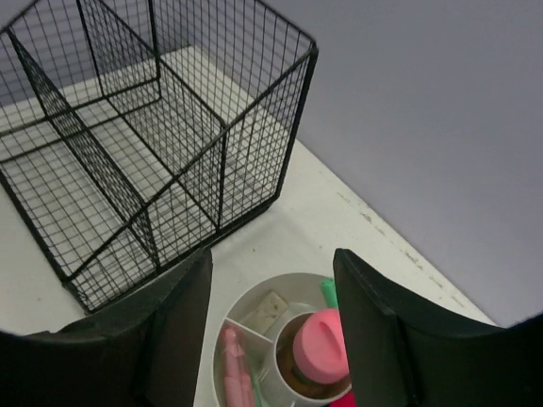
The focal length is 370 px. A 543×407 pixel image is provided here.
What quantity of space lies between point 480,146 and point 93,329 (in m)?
0.36

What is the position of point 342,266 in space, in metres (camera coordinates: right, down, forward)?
(0.025, 0.022, 0.129)

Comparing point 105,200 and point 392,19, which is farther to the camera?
point 105,200

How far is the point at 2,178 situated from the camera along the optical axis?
16.60 inches

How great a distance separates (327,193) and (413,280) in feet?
0.50

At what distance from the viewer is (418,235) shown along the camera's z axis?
45.0 cm

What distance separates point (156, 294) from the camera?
0.10 meters

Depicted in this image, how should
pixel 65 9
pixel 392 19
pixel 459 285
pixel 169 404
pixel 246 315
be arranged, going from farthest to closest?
pixel 65 9 → pixel 459 285 → pixel 392 19 → pixel 246 315 → pixel 169 404

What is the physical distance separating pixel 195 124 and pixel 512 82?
38.2 centimetres

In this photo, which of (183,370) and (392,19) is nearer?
(183,370)

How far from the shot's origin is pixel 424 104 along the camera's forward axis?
0.36 meters

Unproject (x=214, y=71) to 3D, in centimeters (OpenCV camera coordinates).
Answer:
(-9.3, -21.6, 60.5)

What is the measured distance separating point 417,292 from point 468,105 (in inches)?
8.58

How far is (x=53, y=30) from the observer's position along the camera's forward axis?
51.1 centimetres

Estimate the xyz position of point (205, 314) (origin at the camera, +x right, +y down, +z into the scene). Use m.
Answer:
(-0.024, 0.040, 0.133)

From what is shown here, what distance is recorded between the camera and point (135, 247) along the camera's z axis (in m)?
0.41

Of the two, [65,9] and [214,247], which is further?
[65,9]

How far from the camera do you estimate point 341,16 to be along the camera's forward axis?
388 millimetres

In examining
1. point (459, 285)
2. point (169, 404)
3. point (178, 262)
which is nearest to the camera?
point (169, 404)

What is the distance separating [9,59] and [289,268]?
1.532 feet

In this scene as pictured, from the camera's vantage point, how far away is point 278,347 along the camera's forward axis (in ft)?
0.86

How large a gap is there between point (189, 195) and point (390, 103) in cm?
24.6

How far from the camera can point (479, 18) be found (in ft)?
0.95
